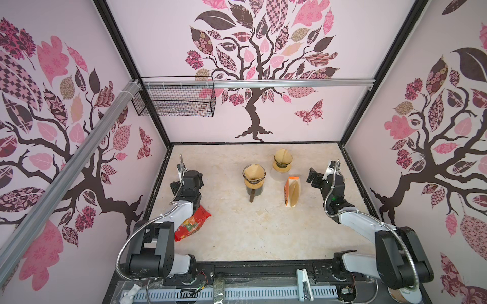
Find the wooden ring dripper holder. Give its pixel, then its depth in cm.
(254, 186), 89.5 cm
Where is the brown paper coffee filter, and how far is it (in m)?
(254, 171), 0.907 m
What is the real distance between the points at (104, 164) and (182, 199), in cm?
35.4
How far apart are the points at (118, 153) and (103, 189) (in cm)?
16.5
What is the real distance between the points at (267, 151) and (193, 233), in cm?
62.9
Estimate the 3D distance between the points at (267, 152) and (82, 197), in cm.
89.3
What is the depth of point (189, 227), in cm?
84.8
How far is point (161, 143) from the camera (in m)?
1.20
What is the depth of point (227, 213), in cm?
92.9
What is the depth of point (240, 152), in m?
1.21
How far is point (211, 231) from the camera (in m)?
0.88
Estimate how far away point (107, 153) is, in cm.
73.1
